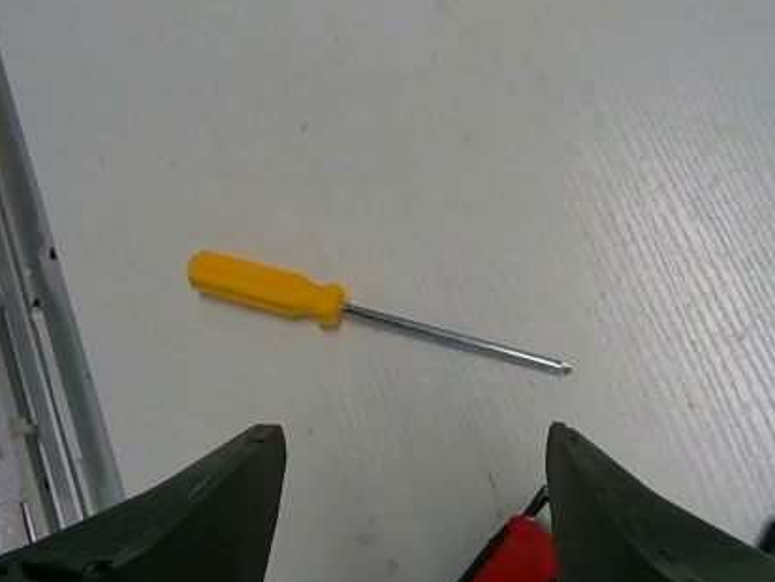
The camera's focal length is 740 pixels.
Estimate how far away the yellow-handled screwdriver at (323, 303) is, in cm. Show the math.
True span ≈ 16.3 cm
Edge pixels: (188, 267), (570, 370)
Span in the image = √((570 − 188)² + (370 − 267)²) = 396 px
Depth = focal length × true span ÷ span in the image = 740 × 16.3 ÷ 396 = 30.5 cm
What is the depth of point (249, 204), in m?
0.325
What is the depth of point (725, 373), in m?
0.274
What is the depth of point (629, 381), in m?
0.282
